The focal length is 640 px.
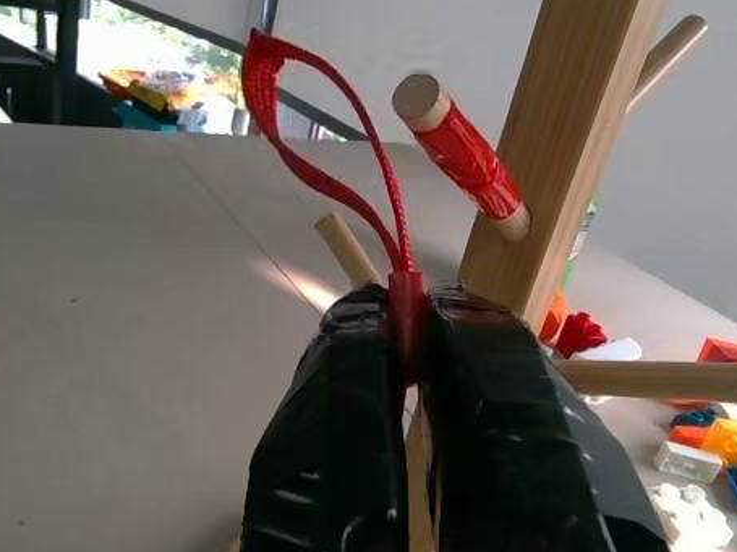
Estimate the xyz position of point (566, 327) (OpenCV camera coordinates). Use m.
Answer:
(0.139, 0.036, 0.458)

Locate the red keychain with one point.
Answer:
(328, 143)

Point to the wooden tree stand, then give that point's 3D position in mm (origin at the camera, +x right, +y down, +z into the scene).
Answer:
(590, 76), at (53, -47, 152)

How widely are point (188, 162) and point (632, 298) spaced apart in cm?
45.3

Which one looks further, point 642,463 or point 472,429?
point 642,463

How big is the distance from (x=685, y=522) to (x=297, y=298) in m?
0.26

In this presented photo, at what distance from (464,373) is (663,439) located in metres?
0.38

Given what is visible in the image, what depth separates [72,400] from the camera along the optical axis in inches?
11.72

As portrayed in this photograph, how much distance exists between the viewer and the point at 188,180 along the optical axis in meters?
0.58

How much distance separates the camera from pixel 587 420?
0.221 ft

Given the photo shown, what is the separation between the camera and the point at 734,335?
0.60 metres

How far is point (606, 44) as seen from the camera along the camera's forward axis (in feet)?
0.49

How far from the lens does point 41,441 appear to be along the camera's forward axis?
0.27 metres

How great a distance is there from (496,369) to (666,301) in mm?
642

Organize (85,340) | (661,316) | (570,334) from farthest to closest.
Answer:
(661,316) > (570,334) > (85,340)

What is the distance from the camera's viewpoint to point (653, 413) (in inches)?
16.93

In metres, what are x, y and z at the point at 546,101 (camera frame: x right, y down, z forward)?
(0.043, -0.043, 0.157)

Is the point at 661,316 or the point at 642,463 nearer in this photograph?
the point at 642,463

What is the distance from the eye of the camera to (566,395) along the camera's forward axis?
0.227 feet
